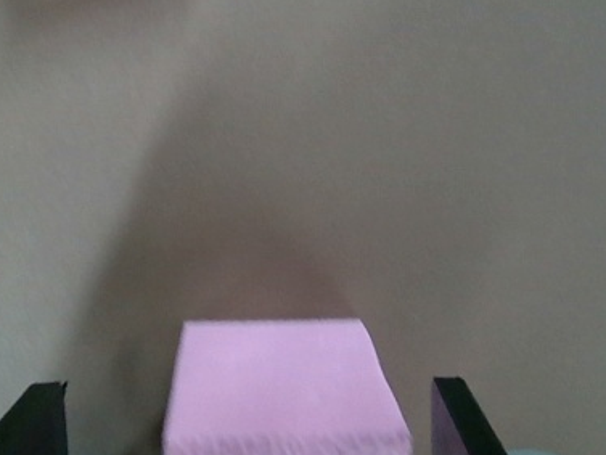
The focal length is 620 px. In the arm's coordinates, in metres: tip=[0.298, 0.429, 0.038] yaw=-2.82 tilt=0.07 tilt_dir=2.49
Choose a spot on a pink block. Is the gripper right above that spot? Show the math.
Pink block: at (285, 418)
Spot straight below the gripper: (249, 389)
Offset right in the image ≈ 0.009 m
Offset up in the image ≈ 0.002 m
Image right, in the arm's axes = (cos(yaw), sin(yaw)) = (cos(-2.82), sin(-2.82)) = (-0.949, -0.316)
Image up, in the arm's axes = (-sin(yaw), cos(yaw)) = (0.316, -0.949)
Move = offset right * image right + offset up * image up = 0.009 * (-0.949, -0.316) + 0.002 * (0.316, -0.949) = (-0.008, -0.005) m
Goal = tip + move = (0.298, 0.429) + (-0.008, -0.005) = (0.290, 0.424) m
Distance to move = sqrt((-0.008)^2 + (-0.005)^2) = 0.009 m
Lined up (within 0.02 m)? 0.009 < 0.02, so yes
